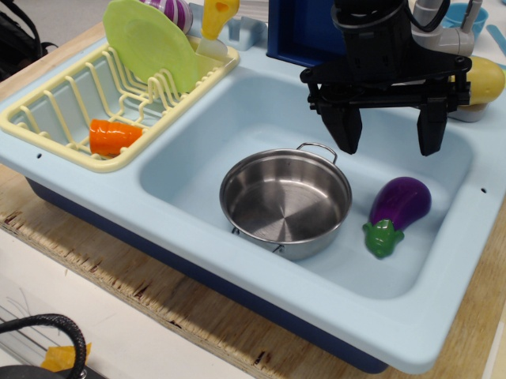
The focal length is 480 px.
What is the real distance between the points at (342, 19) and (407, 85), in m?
0.07
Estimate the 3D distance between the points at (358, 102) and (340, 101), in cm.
1.2
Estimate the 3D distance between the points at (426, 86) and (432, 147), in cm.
4.2
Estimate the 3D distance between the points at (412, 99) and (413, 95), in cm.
0.4
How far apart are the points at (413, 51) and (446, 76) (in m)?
0.03
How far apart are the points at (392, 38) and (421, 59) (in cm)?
3.4
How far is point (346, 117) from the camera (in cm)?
32.7
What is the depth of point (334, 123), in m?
0.33
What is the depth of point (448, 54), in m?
0.28
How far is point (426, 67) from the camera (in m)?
0.28
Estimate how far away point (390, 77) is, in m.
0.28
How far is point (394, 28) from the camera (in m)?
0.26
